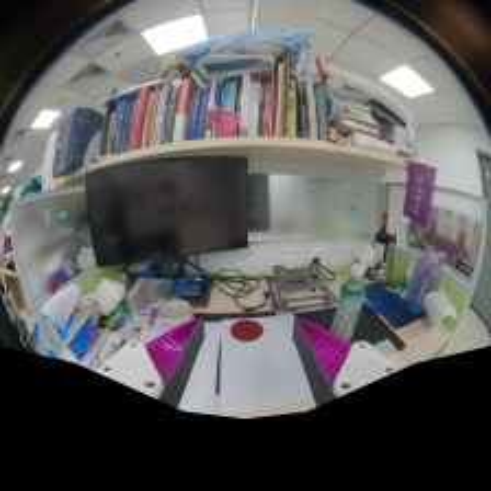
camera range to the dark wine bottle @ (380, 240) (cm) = 67.9
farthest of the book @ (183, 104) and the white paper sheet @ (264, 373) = book
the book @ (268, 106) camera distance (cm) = 44.1
